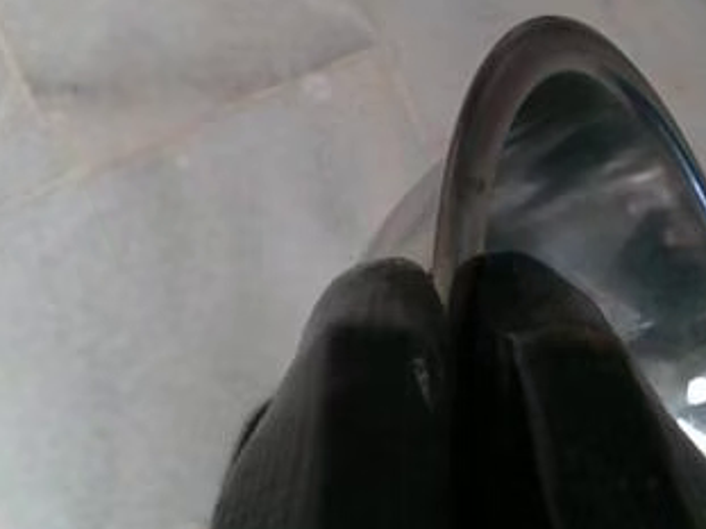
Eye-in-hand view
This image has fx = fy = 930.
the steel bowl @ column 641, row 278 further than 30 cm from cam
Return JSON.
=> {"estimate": false}
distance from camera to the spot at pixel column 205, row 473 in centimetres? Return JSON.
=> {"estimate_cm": 63.4}
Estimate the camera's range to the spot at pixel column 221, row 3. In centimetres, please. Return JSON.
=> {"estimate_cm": 66.4}
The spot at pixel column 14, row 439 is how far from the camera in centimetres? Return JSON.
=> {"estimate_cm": 61.6}
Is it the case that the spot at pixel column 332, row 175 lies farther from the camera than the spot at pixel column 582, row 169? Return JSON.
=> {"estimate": true}
